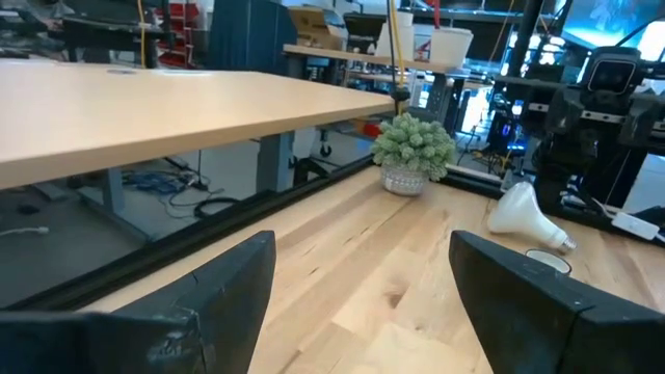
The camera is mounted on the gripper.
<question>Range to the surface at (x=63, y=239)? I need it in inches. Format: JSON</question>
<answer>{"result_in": 61.8}</answer>
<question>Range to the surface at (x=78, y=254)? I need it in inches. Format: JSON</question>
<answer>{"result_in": 58.4}</answer>
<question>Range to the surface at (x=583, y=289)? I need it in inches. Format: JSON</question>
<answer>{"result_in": 2.7}</answer>
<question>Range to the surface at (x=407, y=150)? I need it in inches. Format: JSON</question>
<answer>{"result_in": 23.1}</answer>
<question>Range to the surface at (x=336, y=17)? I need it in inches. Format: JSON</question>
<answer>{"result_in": 98.2}</answer>
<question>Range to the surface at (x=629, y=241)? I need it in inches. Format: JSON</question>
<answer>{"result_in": 22.9}</answer>
